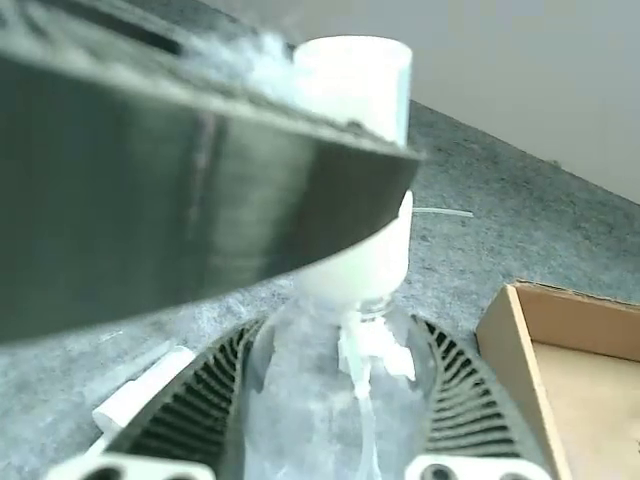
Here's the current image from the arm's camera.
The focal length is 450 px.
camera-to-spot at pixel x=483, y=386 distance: 9.1 centimeters
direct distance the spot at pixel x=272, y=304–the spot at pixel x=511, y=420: 17.3 centimeters
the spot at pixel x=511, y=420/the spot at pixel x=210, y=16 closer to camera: The spot at pixel x=511, y=420
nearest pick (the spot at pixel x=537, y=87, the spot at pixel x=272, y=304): The spot at pixel x=272, y=304
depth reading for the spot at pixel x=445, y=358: 10.0 centimeters
